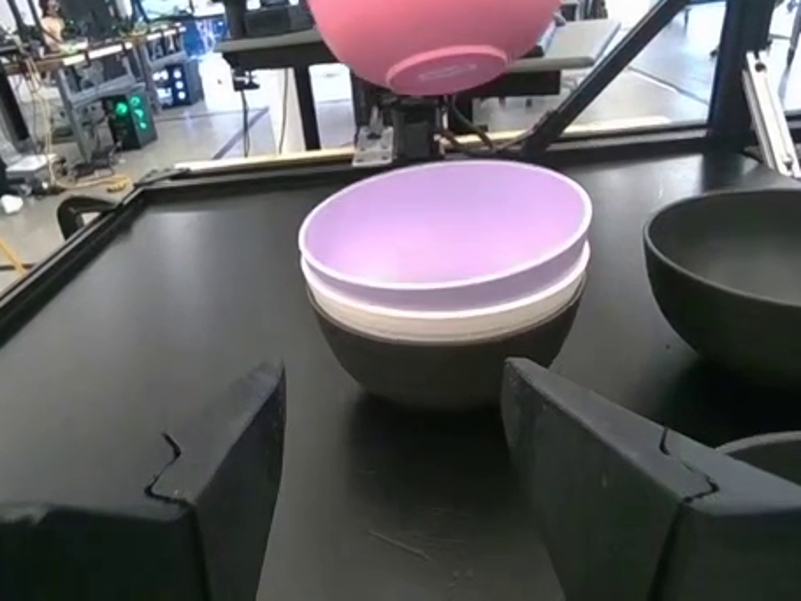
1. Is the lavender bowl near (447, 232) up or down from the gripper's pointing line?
Down.
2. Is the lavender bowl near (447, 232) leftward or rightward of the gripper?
Right.
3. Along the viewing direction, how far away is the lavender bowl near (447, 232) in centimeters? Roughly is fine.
35 cm.
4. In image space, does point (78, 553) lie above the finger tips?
No.
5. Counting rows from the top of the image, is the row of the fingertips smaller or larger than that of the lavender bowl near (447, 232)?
Larger.
